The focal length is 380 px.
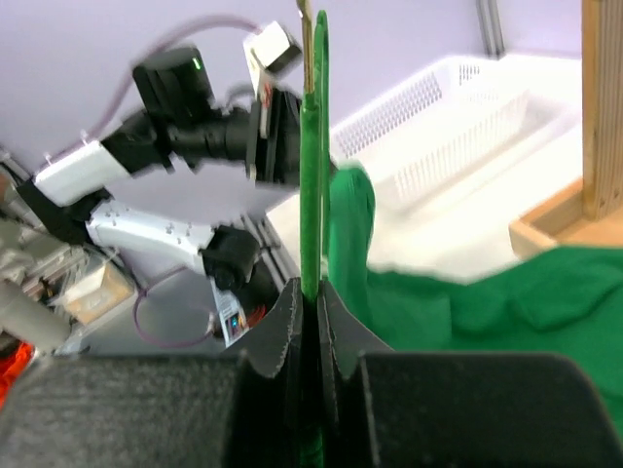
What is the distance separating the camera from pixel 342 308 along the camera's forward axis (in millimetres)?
110

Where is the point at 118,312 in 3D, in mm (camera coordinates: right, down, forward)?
(-448, 168, 859)

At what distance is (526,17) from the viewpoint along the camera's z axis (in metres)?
0.813

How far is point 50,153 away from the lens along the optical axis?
0.713 metres

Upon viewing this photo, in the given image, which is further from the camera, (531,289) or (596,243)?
(596,243)

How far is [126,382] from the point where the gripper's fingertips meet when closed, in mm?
118

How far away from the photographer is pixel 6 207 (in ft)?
2.362

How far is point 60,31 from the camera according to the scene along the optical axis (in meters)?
0.634

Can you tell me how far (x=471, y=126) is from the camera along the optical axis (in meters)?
0.580

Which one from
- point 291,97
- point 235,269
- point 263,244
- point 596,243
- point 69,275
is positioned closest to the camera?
point 291,97

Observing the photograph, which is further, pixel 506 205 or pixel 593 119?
pixel 506 205

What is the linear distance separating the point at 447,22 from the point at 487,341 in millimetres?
784

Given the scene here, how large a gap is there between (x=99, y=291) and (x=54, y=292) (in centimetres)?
46.3

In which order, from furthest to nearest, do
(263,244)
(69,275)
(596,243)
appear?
(69,275), (263,244), (596,243)

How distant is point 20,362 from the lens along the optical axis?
931 mm

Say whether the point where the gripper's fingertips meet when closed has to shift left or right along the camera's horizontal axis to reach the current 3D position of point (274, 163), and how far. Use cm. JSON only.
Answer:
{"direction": "left", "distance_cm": 4.0}

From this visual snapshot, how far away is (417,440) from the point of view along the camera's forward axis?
31 millimetres

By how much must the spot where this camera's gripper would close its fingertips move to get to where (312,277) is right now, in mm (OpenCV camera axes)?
(1, -7, -25)

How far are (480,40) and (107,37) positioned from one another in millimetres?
819

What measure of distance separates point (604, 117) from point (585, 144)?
3.7cm

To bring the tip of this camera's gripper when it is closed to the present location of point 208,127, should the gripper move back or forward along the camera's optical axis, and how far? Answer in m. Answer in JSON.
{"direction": "forward", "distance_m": 0.254}

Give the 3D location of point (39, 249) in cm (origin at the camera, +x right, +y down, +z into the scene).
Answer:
(-106.6, 4.2, 145.6)

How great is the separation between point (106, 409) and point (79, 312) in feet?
3.292

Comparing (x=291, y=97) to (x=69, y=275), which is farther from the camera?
(x=69, y=275)

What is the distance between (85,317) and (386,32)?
0.944 meters

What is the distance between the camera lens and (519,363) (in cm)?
3.4

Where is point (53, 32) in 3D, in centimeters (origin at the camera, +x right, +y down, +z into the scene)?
(-43.9, -34.4, 63.1)
